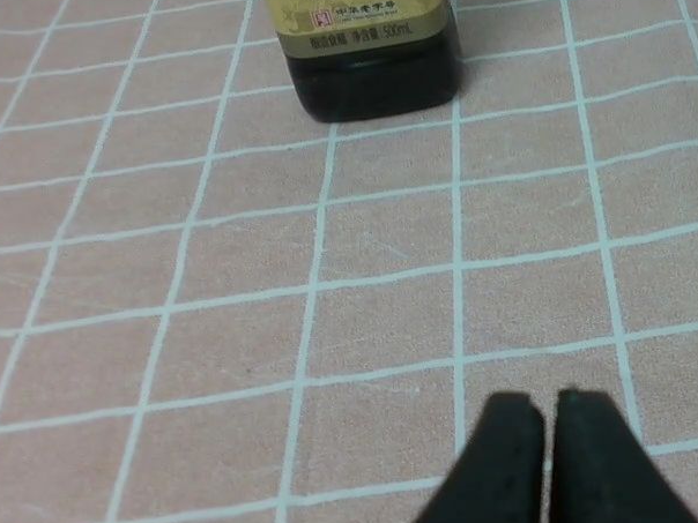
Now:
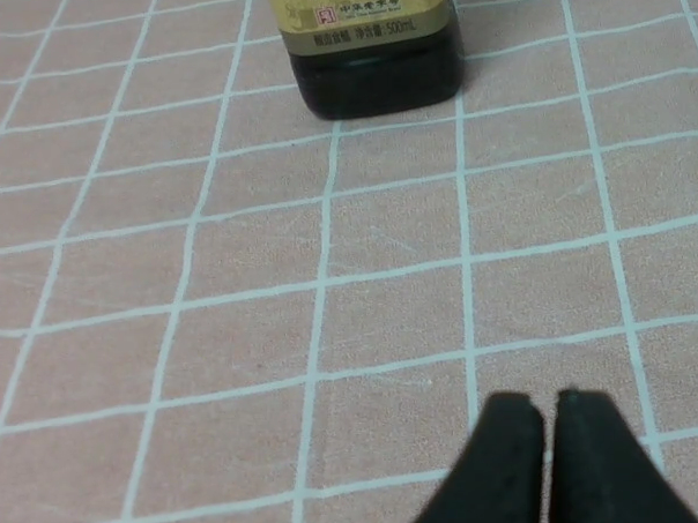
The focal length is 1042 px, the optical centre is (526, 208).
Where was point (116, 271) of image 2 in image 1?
[108, 273]
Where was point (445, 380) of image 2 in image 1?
[432, 388]
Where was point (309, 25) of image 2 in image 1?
[305, 28]
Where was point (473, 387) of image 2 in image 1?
[460, 395]
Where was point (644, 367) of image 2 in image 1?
[632, 379]
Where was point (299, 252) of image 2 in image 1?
[292, 256]
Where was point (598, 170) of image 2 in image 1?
[592, 183]
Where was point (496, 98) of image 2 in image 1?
[493, 103]
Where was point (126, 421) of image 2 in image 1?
[114, 424]
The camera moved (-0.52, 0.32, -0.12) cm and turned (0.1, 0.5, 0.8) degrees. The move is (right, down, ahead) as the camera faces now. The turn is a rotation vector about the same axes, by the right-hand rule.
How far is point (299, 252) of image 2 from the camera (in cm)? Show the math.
Same point in image 1: (292, 256)
Lens distortion: small
With the camera's turn undone = (292, 256) rotated by (-0.1, -0.5, -0.8) degrees = (283, 261)
Shift in x = 283 − 299 = -16 px
Pixels from centre = 283 − 526 = -243 px
Depth = (focal length × move right − pixels from centre × move ahead) / shift = (1042 × (-0.52) − (-243) × (-0.12)) / (-16) = (-541.84 − 29.16) / (-16) = -571 / (-16) = 35.7 cm
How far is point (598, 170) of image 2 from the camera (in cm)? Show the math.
Same point in image 1: (592, 183)
Lens distortion: small
With the camera's turn undone = (592, 183) rotated by (-0.1, -0.5, -0.8) degrees = (583, 184)
Shift in x = 583 − 598 = -15 px
Pixels from centre = 583 − 526 = 57 px
Depth = (focal length × move right − pixels from centre × move ahead) / shift = (1042 × (-0.52) − 57 × (-0.12)) / (-15) = (-541.84 − (-6.84)) / (-15) = -535 / (-15) = 35.7 cm
